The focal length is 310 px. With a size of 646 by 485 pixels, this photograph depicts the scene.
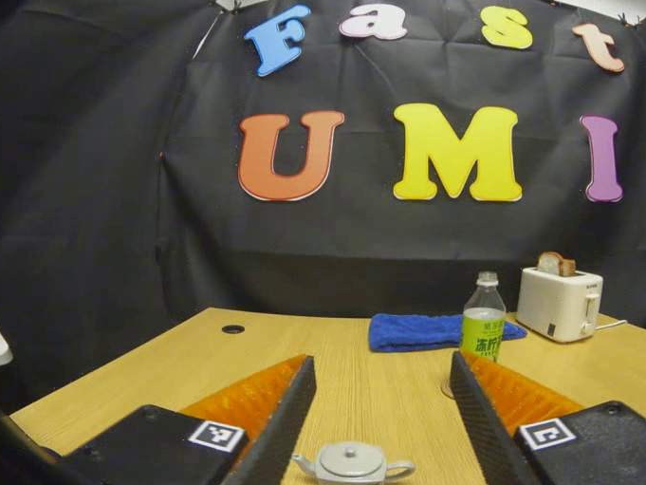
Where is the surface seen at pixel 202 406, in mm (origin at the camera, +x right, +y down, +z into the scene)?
(-48, 67, 90)

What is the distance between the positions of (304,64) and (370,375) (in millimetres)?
930

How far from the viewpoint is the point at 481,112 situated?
64.3cm

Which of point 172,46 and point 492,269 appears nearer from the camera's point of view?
point 492,269

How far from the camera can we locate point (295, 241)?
76.0 centimetres

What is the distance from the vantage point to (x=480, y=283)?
0.337 meters

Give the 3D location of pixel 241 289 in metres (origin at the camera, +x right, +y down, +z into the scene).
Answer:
(-0.230, 0.145, 0.814)

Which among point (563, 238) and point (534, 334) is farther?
point (563, 238)

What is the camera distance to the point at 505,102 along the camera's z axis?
2.051 feet

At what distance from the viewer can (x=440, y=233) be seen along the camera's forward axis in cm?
67.4

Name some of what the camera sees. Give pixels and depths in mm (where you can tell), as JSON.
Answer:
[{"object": "small grey teapot", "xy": [353, 468]}, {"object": "wooden table", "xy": [382, 403], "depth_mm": 357}, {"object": "green-labelled water bottle", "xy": [484, 333]}]

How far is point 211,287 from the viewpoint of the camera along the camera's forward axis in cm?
84.4

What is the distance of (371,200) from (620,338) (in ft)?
2.312

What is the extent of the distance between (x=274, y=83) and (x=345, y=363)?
2.820ft

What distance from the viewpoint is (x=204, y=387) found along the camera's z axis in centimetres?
38.5

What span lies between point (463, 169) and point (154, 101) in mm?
955

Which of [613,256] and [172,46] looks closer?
[613,256]

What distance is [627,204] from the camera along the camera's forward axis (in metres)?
0.518
